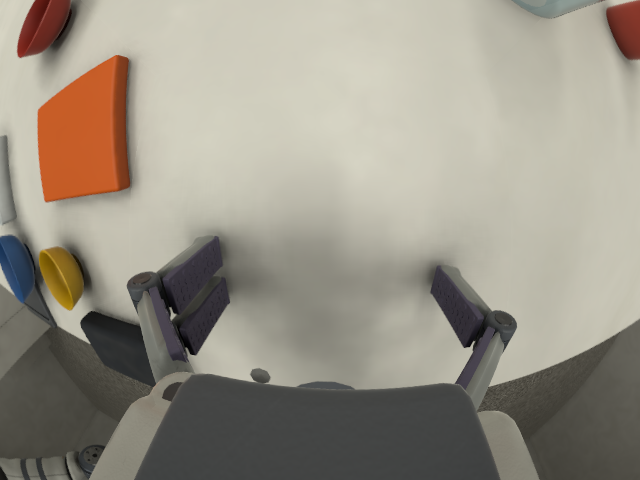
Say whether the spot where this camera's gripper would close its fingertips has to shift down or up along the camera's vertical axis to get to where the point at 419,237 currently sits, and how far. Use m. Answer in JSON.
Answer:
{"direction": "up", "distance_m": 0.022}

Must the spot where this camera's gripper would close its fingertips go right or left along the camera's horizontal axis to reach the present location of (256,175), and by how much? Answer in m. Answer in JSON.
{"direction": "left", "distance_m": 0.038}

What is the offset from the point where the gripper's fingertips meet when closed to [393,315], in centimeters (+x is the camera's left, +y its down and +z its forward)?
(-4.3, 2.9, 1.8)

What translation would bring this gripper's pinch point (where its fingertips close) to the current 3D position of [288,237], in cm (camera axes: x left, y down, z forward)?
(2.2, -2.1, 0.1)

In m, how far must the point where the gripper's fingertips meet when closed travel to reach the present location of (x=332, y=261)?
0.010

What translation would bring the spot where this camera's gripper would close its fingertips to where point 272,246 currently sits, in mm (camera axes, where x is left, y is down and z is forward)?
(31, -16, 3)

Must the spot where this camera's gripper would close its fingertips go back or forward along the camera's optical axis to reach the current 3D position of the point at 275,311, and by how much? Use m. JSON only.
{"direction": "forward", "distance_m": 0.021}

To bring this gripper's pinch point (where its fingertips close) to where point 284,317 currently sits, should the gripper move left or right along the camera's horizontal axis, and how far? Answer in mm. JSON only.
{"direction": "left", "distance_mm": 28}

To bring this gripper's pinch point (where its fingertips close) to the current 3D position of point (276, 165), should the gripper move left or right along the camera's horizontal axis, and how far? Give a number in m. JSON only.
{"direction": "left", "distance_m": 0.027}

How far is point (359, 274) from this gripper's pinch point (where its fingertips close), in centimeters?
1.9

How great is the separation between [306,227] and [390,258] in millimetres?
50

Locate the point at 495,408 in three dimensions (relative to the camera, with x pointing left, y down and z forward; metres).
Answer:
(-1.995, 1.915, 1.775)

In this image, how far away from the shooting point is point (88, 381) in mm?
2323

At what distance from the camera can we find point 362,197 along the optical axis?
0.122 metres

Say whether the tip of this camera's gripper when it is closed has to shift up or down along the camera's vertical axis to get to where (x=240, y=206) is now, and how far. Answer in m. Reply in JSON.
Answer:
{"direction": "up", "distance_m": 0.038}

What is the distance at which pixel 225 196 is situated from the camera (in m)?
0.125

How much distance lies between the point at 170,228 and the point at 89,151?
83 millimetres

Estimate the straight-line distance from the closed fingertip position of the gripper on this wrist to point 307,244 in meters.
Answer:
0.021

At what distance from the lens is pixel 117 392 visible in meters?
2.167

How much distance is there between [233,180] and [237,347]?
12.6cm
